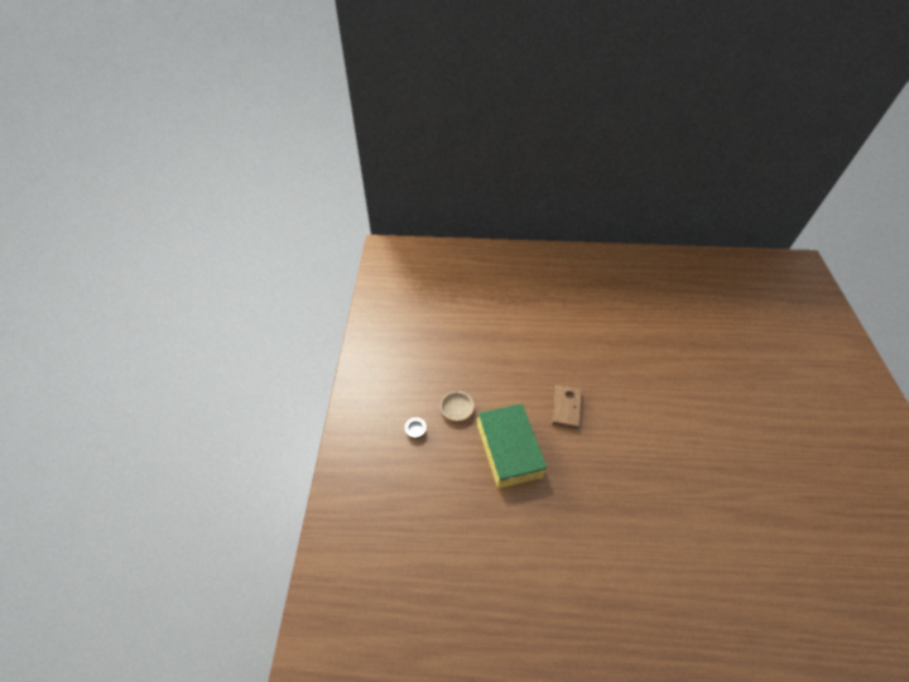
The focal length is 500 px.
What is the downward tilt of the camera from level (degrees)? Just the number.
52

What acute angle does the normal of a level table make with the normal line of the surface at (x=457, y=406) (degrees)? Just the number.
0

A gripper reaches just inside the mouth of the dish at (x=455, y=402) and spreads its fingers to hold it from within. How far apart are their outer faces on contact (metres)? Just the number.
0.050

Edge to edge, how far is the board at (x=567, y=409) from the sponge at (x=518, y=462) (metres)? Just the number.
0.043

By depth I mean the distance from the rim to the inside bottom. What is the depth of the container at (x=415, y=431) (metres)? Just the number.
0.011

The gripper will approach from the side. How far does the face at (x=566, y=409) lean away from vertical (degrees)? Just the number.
90

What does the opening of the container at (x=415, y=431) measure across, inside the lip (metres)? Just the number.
0.025

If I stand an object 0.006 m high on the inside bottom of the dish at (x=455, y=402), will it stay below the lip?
Yep.

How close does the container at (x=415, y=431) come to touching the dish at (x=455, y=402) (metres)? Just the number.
0.034

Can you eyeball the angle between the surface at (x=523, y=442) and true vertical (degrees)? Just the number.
90

